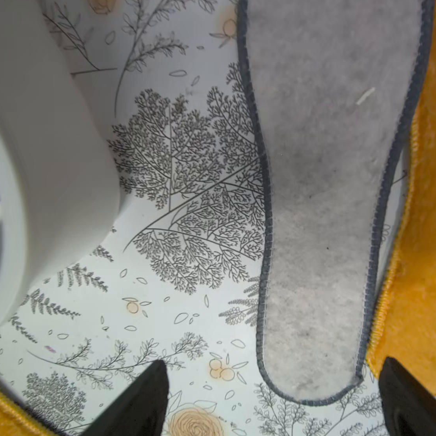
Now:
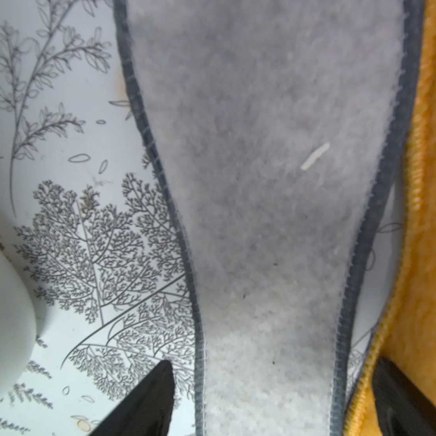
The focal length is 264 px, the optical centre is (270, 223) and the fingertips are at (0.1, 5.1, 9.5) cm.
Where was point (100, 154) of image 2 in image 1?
[194, 71]
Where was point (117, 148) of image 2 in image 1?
[209, 68]
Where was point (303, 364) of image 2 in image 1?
[348, 249]
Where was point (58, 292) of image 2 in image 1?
[137, 182]
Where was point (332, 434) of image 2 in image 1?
[366, 309]
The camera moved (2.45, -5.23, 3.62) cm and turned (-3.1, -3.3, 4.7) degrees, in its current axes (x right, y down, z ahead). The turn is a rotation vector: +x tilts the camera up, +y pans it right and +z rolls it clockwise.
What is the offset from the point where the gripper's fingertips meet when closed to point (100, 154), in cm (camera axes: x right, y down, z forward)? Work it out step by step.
Match in image 1: (194, 71)
Lens distortion: small
With the camera's turn undone = (194, 71) rotated by (3.1, 3.3, -4.7) degrees = (195, 60)
Parallax in x = 195 - 100 = 95 px
Pixels from centre = 195 - 270 = -75 px
Depth = (focal length · move right - pixels from centre · move ahead) / parallax = (264 · 2.45 - (-75) · 3.62) / 95 = (646.8 - (-271.5)) / 95 = 918.3 / 95 = 9.7 cm
Right of the camera = (x - centre x) · depth / focal length = (100 - 270) · 9.7 / 264 = -6.2 cm
Down from the camera = (y - centre y) · depth / focal length = (154 - 223) · 9.7 / 264 = -2.5 cm
From the fingertips = (right, down, depth) - fingertips = (-6.2, -2.5, 9.7) - (0.1, 5.1, 9.5) = (-6.3, -7.6, 0.2) cm
Between the fingers? no
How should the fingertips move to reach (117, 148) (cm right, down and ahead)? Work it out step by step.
Match in image 1: (209, 68)
Lens distortion: small
With the camera's turn undone = (209, 68) rotated by (3.1, 3.3, -4.7) degrees = (210, 55)
Parallax in x = 210 - 117 = 93 px
Pixels from centre = 210 - 270 = -60 px
Depth = (focal length · move right - pixels from centre · move ahead) / parallax = (264 · 2.45 - (-60) · 3.62) / 93 = (646.8 - (-217.2)) / 93 = 864 / 93 = 9.3 cm
Right of the camera = (x - centre x) · depth / focal length = (117 - 270) · 9.3 / 264 = -5.4 cm
Down from the camera = (y - centre y) · depth / focal length = (148 - 223) · 9.3 / 264 = -2.6 cm
From the fingertips = (right, down, depth) - fingertips = (-5.4, -2.6, 9.3) - (0.1, 5.1, 9.5) = (-5.5, -7.7, -0.2) cm
Between the fingers? no
